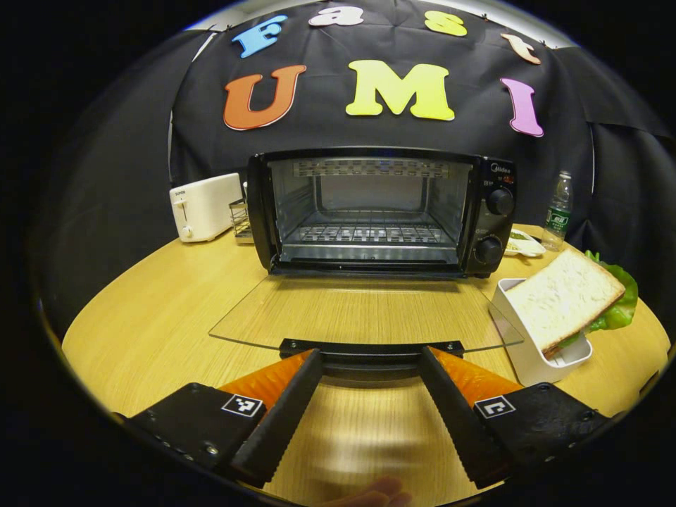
Quick one: depth of the spot at pixel x=453, y=164?

It's 22.5 centimeters away.

Between the spot at pixel x=426, y=329 and the spot at pixel x=443, y=386, what's the distance?

The distance is about 13.9 centimeters.

Compute the depth of the spot at pixel x=443, y=386 in camera coordinates.

8.8 centimeters, roughly.

Estimate the real-world distance between the spot at pixel x=356, y=291 and the spot at pixel x=361, y=326.

Approximately 7.2 centimeters.

If I'm looking through this camera, how far away is the spot at pixel x=356, y=291?

The depth is 30.1 centimeters.

In this picture, how far from the camera is the spot at pixel x=405, y=203?

44.7 centimeters or so.

Report the point-to-point distance between the spot at pixel x=405, y=203 and the spot at pixel x=453, y=164.

roughly 22.1 centimeters

